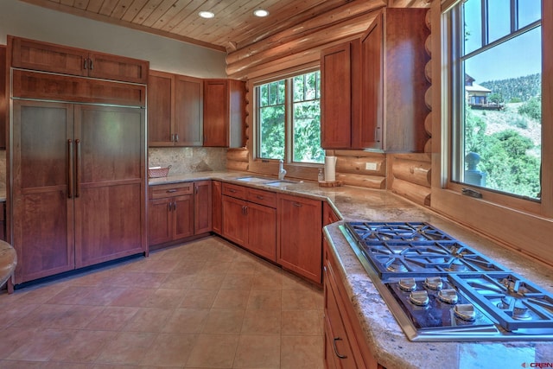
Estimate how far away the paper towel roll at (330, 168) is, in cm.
335.7
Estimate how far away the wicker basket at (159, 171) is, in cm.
431.8
